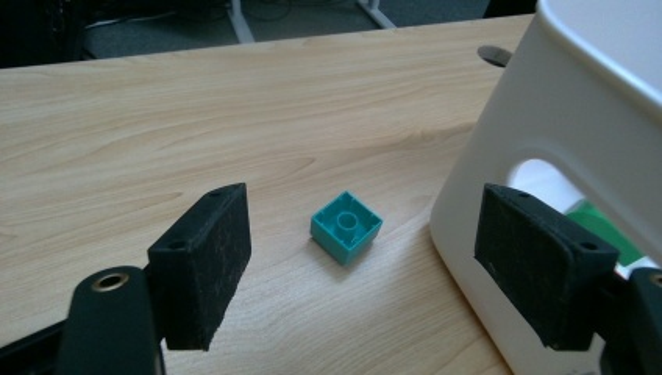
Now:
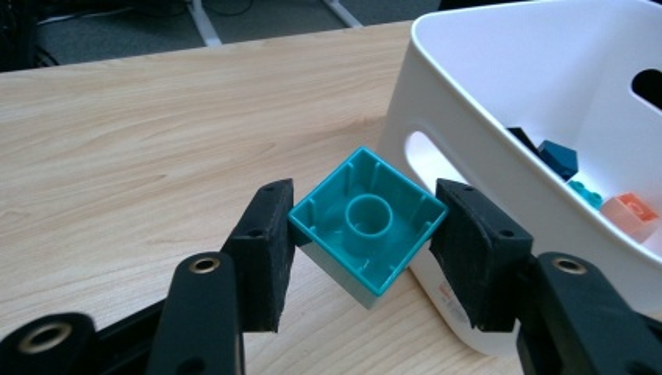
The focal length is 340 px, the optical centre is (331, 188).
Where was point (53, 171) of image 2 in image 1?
[53, 182]
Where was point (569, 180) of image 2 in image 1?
out of view
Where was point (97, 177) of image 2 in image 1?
[102, 192]
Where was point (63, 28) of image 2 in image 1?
[108, 32]
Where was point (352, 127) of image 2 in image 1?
[407, 142]
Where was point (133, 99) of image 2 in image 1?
[154, 100]
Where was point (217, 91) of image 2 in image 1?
[250, 94]
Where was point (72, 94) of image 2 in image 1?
[87, 93]
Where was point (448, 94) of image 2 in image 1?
[621, 104]
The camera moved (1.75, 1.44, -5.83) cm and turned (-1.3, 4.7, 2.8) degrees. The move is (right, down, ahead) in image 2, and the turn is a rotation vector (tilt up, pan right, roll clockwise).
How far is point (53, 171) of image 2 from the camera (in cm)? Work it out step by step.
Match in image 1: (53, 182)
Lens distortion: small
Corrected for the turn = (53, 182) rotated by (1.3, -4.7, -2.8) degrees = (3, 189)
Parallax in x = 3 - 53 = -50 px
Pixels from centre = 3 - 331 = -328 px
Depth = (focal length * move right - pixels from centre * move ahead) / parallax = (340 * 1.75 - (-328) * (-5.83)) / (-50) = (595 - 1912.24) / (-50) = -1317.24 / (-50) = 26.3 cm
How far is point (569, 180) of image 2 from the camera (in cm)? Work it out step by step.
Match in image 1: out of view, so can't triangulate
Estimated depth: about 31.2 cm
